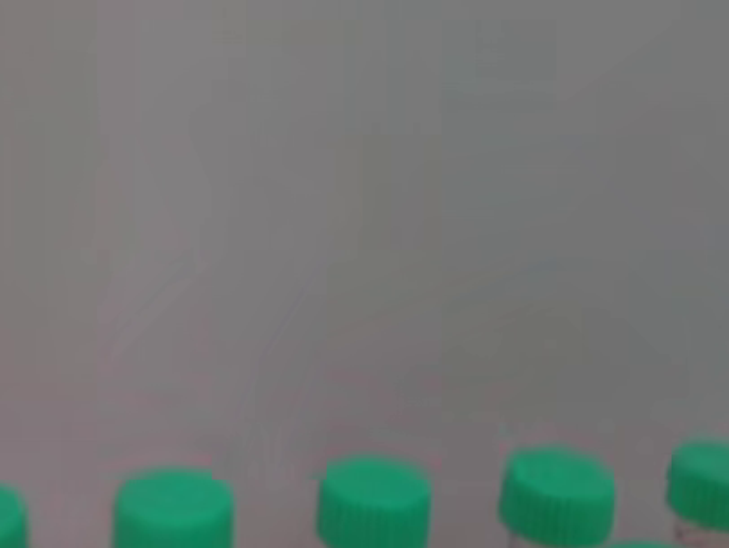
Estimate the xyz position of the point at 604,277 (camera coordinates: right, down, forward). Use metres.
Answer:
(0.069, 0.001, 0.319)

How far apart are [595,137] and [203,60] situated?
0.11 meters

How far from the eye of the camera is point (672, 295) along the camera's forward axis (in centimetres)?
32.3

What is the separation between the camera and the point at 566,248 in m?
0.31

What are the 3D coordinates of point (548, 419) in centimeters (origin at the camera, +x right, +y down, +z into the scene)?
(5.5, 4.3, 33.4)

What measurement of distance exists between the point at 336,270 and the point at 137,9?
0.09 meters

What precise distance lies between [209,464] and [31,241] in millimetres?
84

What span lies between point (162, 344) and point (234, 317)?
0.072 feet

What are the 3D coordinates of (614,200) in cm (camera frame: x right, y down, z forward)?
(7.0, -2.1, 31.0)

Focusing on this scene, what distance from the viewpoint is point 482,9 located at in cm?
28.1

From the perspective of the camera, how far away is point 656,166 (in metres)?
0.31

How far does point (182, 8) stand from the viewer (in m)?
0.27

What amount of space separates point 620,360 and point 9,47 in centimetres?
19.3

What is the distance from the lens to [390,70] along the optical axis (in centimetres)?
28.5

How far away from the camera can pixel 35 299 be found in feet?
0.99

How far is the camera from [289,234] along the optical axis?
30.2 cm

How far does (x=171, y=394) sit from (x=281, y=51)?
105 mm

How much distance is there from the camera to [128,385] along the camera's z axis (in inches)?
12.32
